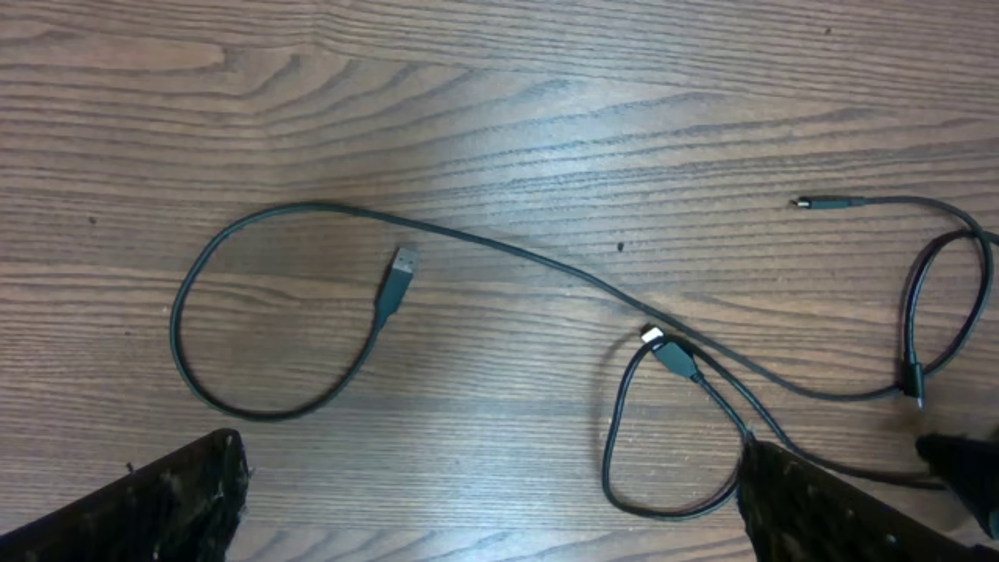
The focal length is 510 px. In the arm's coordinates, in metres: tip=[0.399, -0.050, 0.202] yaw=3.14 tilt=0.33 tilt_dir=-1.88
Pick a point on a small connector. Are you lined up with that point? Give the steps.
Small connector: pixel (820, 202)
Where the gripper would land: (464, 288)
Error right in the picture: about 0.220 m
Error up in the picture: about 0.053 m
Picture right, in the arm's axes = (cos(yaw), sin(yaw)) = (cos(3.14), sin(3.14)) = (-1.000, 0.002)
Picture up, in the arm's axes = (-sin(yaw), cos(yaw)) = (-0.002, -1.000)
Move = error right * picture right + error up * picture up = 0.220 * (-1.000, 0.002) + 0.053 * (-0.002, -1.000) = (-0.220, -0.053) m
New position = tip + move = (0.399, -0.050) + (-0.220, -0.053) = (0.179, -0.103) m
Distance to move = sqrt((-0.220)^2 + (-0.053)^2) = 0.226 m
Lined up (within 0.02 m)? 0.226 >= 0.02, so no
